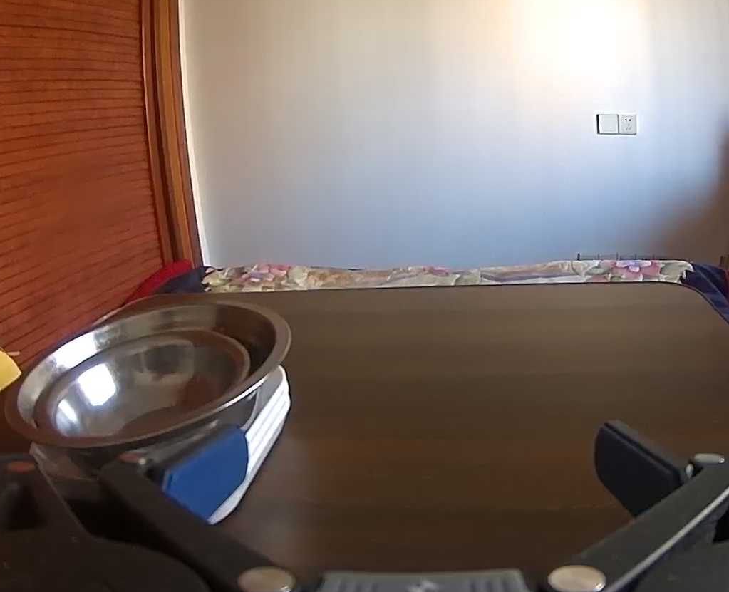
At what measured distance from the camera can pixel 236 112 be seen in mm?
2358

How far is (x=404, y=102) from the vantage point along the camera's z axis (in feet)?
7.07

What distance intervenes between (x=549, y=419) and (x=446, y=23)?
2.11m

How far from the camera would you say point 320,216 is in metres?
2.41

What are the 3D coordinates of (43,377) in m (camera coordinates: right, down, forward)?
(-0.208, 0.050, 0.291)

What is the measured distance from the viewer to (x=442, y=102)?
6.947 feet

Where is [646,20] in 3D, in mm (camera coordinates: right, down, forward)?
(1152, -1181, 1769)

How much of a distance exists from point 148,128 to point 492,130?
1.38 meters

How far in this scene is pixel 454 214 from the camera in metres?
2.25

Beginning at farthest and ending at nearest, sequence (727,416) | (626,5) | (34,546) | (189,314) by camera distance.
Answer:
(626,5) > (189,314) > (727,416) > (34,546)

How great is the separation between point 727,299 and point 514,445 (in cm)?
122.4

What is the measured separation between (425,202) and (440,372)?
1936 mm

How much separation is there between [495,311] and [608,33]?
195.3 centimetres

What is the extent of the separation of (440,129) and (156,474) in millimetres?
2223

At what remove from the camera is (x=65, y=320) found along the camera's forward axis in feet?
3.59

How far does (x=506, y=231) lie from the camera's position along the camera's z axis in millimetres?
2210

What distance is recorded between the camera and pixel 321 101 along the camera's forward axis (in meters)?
2.25

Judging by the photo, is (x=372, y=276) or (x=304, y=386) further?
(x=372, y=276)

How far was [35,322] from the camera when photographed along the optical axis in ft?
3.27

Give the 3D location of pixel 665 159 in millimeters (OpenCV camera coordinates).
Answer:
(1266, -591, 1929)

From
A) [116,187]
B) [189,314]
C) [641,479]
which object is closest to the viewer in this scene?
[641,479]

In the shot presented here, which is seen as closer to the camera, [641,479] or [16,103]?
[641,479]

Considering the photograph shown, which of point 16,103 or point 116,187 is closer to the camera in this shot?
point 16,103
